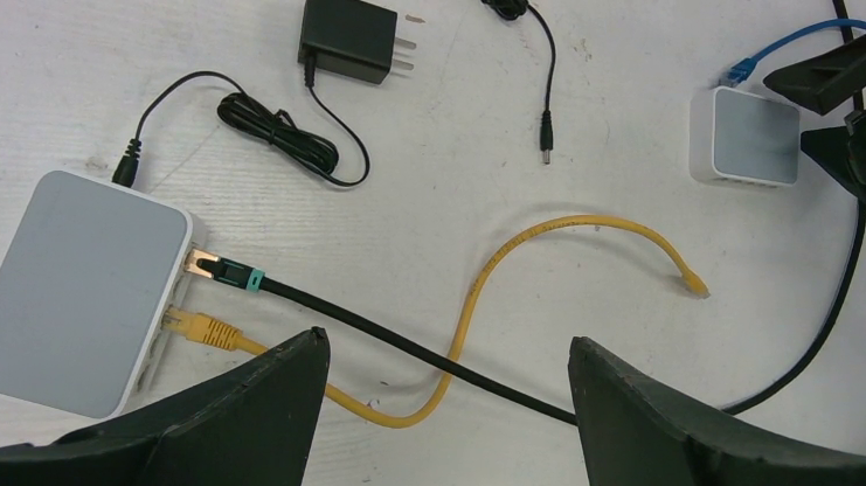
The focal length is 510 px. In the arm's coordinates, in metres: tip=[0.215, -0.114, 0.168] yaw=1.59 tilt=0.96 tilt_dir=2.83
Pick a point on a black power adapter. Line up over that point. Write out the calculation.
Black power adapter: at (347, 26)
Spot straight below the gripper: (346, 317)
Offset right in the image ≈ -0.004 m
Offset up in the image ≈ 0.157 m
Image right, in the arm's axes = (cos(yaw), sin(yaw)) = (cos(1.59), sin(1.59)) = (-0.019, 1.000)
Image up, in the arm's axes = (-sin(yaw), cos(yaw)) = (-1.000, -0.019)
Move = offset right × image right + offset up × image up = -0.004 × (-0.019, 1.000) + 0.157 × (-1.000, -0.019) = (-0.157, -0.007) m
Target = tip + move = (0.215, -0.114) + (-0.157, -0.007) = (0.058, -0.121) m
Distance to move = √((-0.157)² + (-0.007)²) = 0.157 m
Already lined up (within 0.02 m)? 0.157 ≥ 0.02, so no
